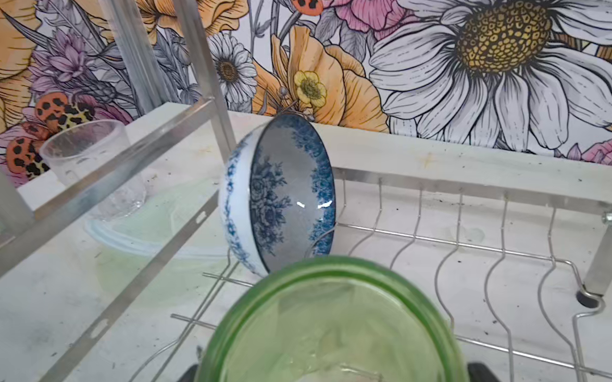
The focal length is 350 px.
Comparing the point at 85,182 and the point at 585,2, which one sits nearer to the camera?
the point at 85,182

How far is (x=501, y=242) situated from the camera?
327mm

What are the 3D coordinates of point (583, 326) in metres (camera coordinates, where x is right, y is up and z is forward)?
(0.216, -0.098, 0.254)

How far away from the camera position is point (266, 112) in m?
0.657

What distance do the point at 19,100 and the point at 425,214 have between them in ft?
2.028

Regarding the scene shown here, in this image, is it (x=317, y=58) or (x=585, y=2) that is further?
(x=317, y=58)

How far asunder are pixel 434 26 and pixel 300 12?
0.197m

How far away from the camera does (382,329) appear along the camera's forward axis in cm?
8.4

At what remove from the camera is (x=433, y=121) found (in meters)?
0.502

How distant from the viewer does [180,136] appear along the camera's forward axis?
0.267m

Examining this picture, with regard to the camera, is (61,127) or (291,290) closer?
(291,290)

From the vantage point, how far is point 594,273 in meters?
0.250

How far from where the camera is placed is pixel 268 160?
0.290m

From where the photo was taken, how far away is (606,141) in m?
0.405

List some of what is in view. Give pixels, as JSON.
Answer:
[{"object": "green translucent tumbler", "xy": [330, 356]}]

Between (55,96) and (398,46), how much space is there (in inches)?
21.91

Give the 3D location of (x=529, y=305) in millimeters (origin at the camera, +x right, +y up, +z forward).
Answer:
(185, -88, 274)
